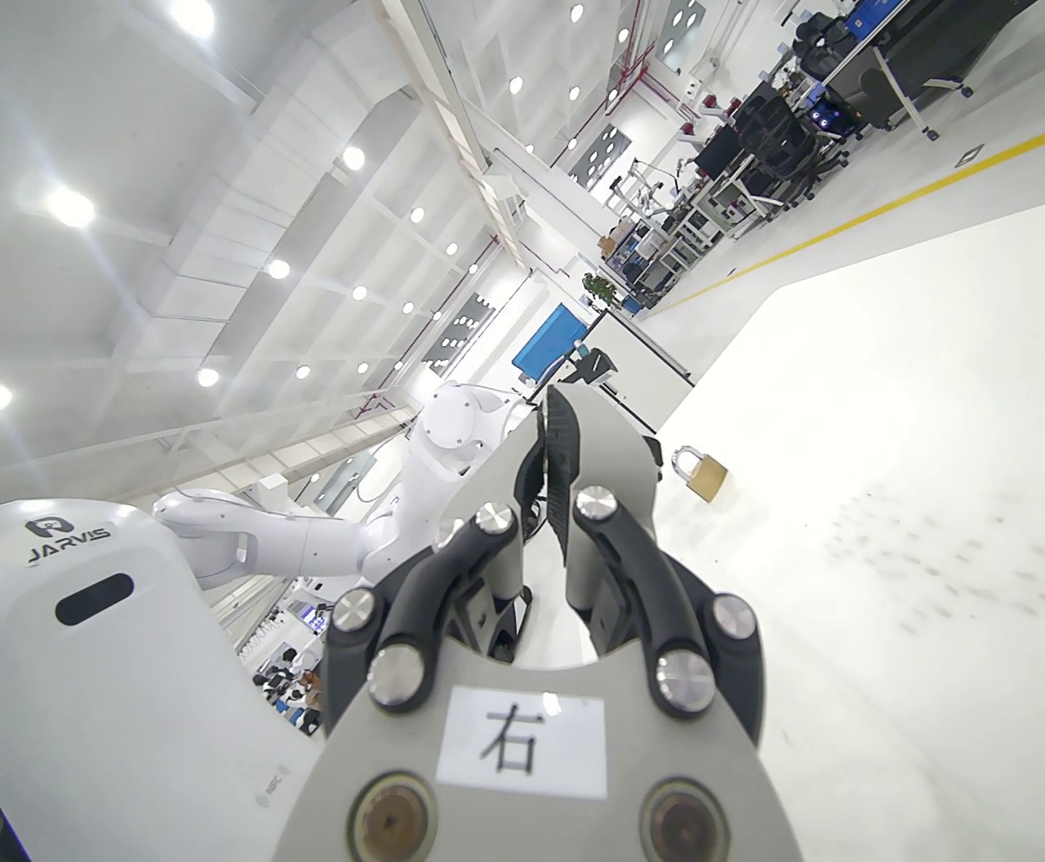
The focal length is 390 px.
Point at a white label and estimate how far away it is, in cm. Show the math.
Location: (502, 740)
Edges: (443, 735), (606, 749)
Apparent span = sqrt((606 - 443)^2 + (749 - 735)^2) = 164 px
Real span: about 2.2 cm
Depth = focal length * real span / apparent span = 390 * 2.2 / 164 = 5.2 cm
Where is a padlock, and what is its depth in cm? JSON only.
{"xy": [709, 474], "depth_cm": 43.4}
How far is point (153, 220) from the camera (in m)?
2.410
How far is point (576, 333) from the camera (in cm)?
213.0
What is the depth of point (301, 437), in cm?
554.6
